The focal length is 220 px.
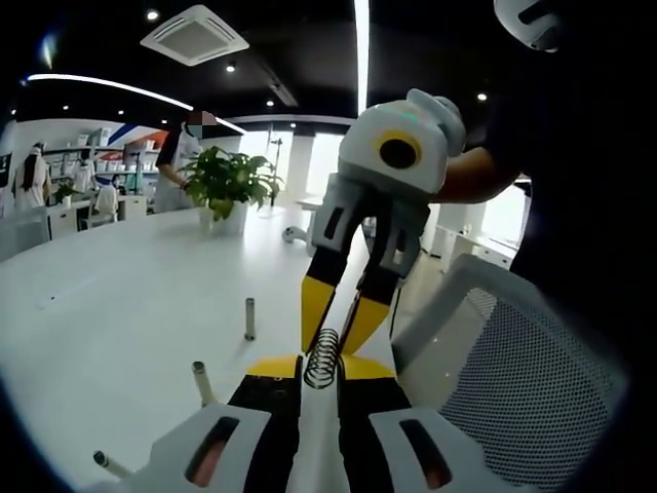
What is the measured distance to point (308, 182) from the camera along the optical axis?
16.587 feet

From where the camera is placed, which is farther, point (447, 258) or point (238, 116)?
point (238, 116)

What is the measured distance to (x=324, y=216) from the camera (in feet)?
0.499

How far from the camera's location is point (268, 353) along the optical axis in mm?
238

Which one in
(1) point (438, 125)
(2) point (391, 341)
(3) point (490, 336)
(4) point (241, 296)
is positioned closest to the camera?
(1) point (438, 125)

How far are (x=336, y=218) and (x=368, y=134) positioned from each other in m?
0.062

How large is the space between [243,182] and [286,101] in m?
4.548

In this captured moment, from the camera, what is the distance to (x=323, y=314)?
0.425 ft

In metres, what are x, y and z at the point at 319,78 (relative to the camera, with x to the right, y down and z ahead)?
(-0.085, -3.263, 3.050)

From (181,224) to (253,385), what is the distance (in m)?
0.996

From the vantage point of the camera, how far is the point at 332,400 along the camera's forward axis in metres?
0.184

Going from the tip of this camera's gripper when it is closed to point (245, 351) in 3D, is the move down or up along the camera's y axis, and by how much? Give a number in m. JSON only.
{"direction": "down", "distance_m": 0.058}

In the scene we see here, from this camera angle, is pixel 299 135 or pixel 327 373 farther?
pixel 299 135

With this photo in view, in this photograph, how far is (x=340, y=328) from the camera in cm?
31.3

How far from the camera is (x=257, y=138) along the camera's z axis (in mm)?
5037

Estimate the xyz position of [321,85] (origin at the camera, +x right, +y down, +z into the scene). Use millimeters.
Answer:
(-50, -3310, 3313)

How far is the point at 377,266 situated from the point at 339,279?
1.06 inches

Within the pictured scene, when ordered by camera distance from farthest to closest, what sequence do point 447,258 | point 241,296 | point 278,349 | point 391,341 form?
point 447,258 → point 241,296 → point 391,341 → point 278,349

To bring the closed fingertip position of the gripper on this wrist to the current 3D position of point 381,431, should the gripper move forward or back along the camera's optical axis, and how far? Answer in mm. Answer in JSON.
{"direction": "back", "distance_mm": 72}

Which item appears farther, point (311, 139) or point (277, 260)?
point (311, 139)

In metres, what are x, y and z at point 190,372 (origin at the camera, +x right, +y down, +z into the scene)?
(-0.143, 0.126, 0.176)

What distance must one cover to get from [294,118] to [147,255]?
17.594 ft

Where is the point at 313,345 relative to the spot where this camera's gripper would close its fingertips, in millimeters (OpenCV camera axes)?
(-10, -3, 10)

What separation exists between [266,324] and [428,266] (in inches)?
157.22

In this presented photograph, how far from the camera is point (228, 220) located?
2.389 feet

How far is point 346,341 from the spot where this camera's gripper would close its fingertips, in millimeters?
15

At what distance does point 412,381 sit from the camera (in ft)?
0.789
